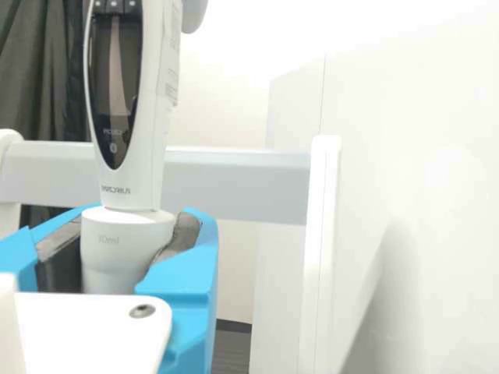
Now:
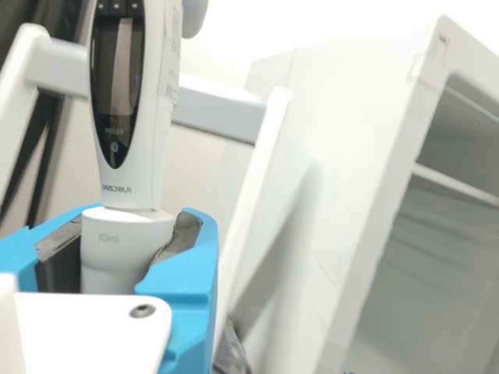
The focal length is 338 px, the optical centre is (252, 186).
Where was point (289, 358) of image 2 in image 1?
out of view
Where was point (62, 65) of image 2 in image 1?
[37, 174]
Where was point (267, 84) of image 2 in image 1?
[296, 111]
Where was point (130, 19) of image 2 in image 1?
moved
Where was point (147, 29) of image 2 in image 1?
moved
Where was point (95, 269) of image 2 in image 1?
moved
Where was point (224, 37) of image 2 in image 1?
[233, 54]
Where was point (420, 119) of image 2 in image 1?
out of view
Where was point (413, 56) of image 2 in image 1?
out of view
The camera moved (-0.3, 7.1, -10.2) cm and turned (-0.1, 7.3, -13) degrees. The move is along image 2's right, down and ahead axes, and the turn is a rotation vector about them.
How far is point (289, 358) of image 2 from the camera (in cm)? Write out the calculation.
In image 1: out of view, so can't triangulate
Depth ≈ 33.2 cm
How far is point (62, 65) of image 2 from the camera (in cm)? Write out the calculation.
In image 1: (37, 174)
Lens distortion: small
With the camera's turn undone = (37, 174) rotated by (0.1, -7.3, 13) degrees = (-19, 114)
Shift in x = -19 - 62 = -81 px
Pixels from centre = -19 - 252 = -271 px
Depth = (focal length * move right - pixels from centre * move ahead) / shift = (338 * (-0.3) - (-271) * (-10.2)) / (-81) = (-101.4 - 2764.2) / (-81) = -2865.6 / (-81) = 35.4 cm
